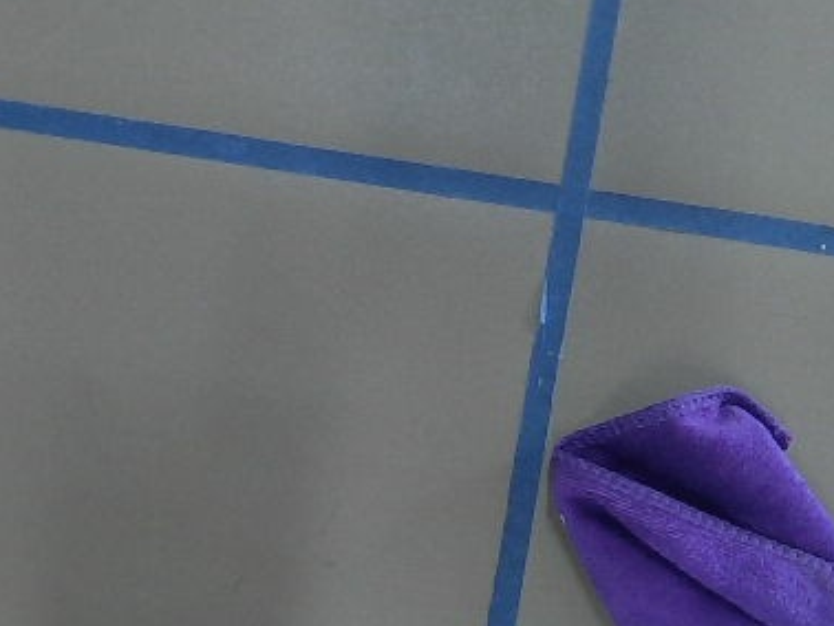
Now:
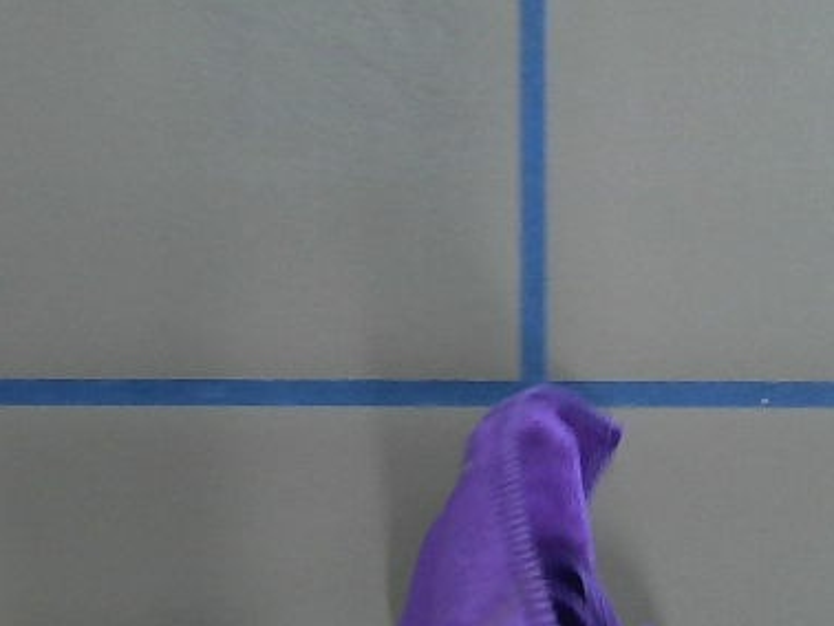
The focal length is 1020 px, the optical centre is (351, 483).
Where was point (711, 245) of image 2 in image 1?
[790, 72]
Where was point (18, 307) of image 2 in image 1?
[43, 29]
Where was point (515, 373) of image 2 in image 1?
[557, 177]
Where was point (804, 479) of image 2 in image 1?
out of view
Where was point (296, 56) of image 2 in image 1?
out of view
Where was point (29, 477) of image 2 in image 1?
[26, 208]
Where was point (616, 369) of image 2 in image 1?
[666, 188]
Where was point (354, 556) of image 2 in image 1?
[353, 345]
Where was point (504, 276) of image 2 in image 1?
[561, 71]
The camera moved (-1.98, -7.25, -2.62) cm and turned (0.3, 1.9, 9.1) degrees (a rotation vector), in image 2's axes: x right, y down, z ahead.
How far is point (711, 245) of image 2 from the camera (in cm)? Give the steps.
In image 1: (790, 72)
Lens distortion: small
With the camera's turn undone = (790, 72) rotated by (-0.3, -1.9, -9.1) degrees = (681, 23)
Shift in y = 23 - 245 = -222 px
Pixels from centre = 23 - 483 = -460 px
Depth = (focal length × move down - pixels from centre × move ahead) / shift = (1020 × (-7.25) - (-460) × (-2.62)) / (-222) = (-7395 - 1205.2) / (-222) = -8600.2 / (-222) = 38.7 cm
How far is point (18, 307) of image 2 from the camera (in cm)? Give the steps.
In image 1: (43, 29)
Lens distortion: small
With the camera's turn undone = (43, 29) rotated by (-0.3, -1.9, -9.1) degrees = (-62, 88)
Shift in y = 88 - 307 = -219 px
Pixels from centre = 88 - 483 = -395 px
Depth = (focal length × move down - pixels from centre × move ahead) / shift = (1020 × (-7.25) - (-395) × (-2.62)) / (-219) = (-7395 - 1034.9) / (-219) = -8429.9 / (-219) = 38.5 cm
